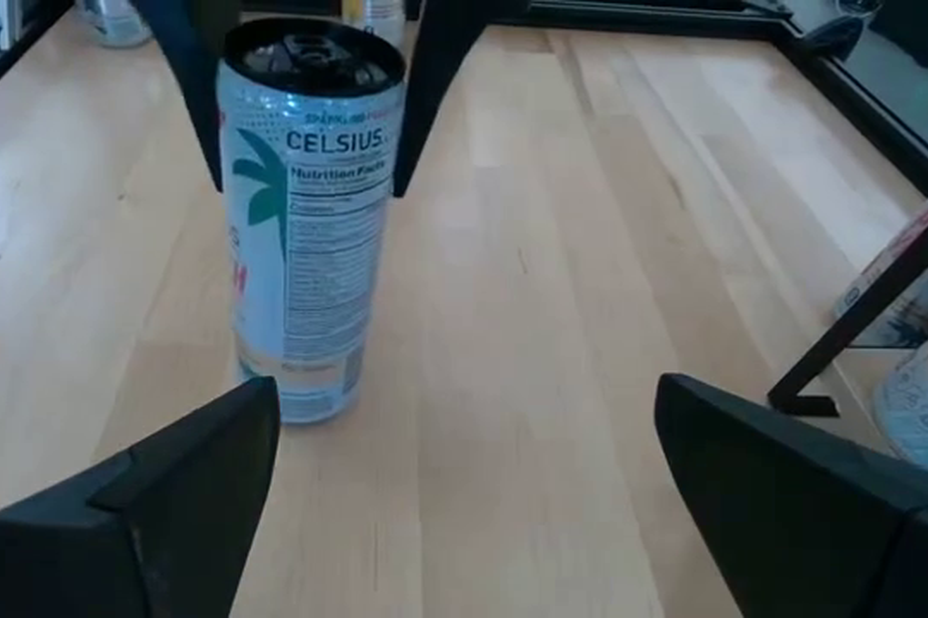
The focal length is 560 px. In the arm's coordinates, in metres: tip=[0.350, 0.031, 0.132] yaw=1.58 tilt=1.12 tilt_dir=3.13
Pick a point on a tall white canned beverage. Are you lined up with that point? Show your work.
Tall white canned beverage: at (305, 241)
Going straight down, the gripper lands at: (425, 612)
Error right in the picture ~ -0.046 m
Error up in the picture ~ 0.083 m
Picture right, in the arm's axes = (cos(yaw), sin(yaw)) = (cos(1.58), sin(1.58)) = (-0.009, 1.000)
Picture up, in the arm's axes = (-sin(yaw), cos(yaw)) = (-1.000, -0.009)
Move = error right * picture right + error up * picture up = -0.046 * (-0.009, 1.000) + 0.083 * (-1.000, -0.009) = (-0.083, -0.047) m
New position = tip + move = (0.350, 0.031) + (-0.083, -0.047) = (0.267, -0.016) m
Length of the move = sqrt((-0.083)**2 + (-0.047)**2) = 0.095 m
Lined up (within 0.02 m)? 0.095 >= 0.02, so no
